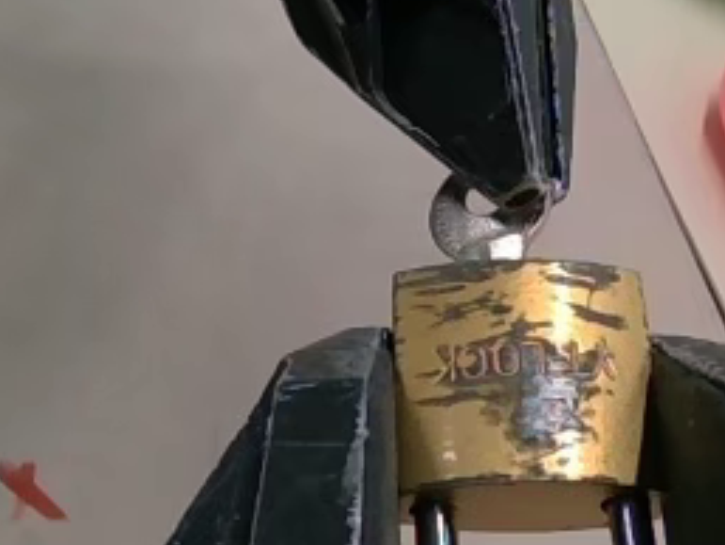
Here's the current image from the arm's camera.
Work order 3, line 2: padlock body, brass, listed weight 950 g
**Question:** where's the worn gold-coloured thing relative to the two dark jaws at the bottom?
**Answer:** Between them

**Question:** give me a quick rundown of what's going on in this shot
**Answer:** A worn brass padlock is upside down between two dark jaws, with its shackle pointing down. A silvery key is in the top of it, at the tip of another dark tool coming from above. The background is a plain greyish surface with a red mark at lower left and something blurry and pinkish red at the right edge.

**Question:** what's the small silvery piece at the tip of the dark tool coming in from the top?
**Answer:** A key

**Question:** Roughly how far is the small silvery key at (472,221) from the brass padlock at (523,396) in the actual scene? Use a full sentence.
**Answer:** Measured in 3D, the distance from the small silvery key at (472,221) to the brass padlock at (523,396) is 2.9 centimeters.

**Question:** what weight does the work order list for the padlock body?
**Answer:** 950 g

